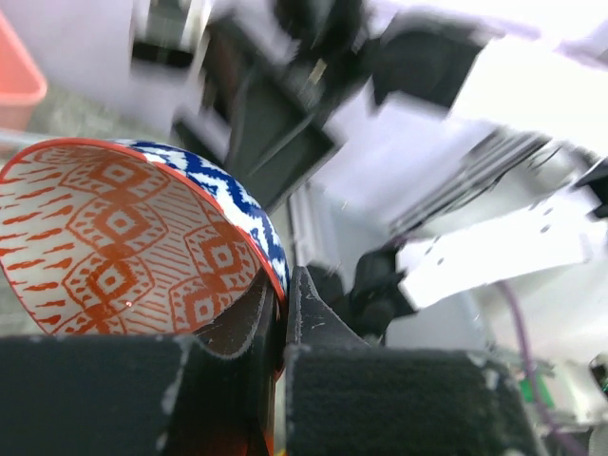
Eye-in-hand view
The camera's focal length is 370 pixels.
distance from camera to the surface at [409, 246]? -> 43.5 cm
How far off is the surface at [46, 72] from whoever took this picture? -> 46.6 cm
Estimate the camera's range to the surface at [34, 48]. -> 45.5 cm
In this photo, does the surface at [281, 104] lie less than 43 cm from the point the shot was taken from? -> yep
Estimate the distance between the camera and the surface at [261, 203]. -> 19.5 cm
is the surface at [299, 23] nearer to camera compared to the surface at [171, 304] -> nope
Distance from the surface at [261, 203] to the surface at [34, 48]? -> 45.6 cm
